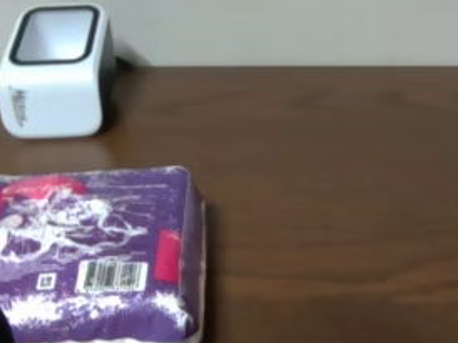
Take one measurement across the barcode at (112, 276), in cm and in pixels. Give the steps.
Actual size: about 3.1 cm
Opposite edges: (79, 276), (146, 276)
Size in the image = 146 - 79 = 67 px
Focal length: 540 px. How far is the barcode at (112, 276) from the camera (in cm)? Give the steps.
Depth = focal length * actual size / size in the image = 540 * 3.1 / 67 = 25.0 cm
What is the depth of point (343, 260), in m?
0.343
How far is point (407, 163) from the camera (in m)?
0.437
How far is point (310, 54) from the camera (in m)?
0.603
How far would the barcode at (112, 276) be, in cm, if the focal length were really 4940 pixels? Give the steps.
Depth = focal length * actual size / size in the image = 4940 * 3.1 / 67 = 228.6 cm
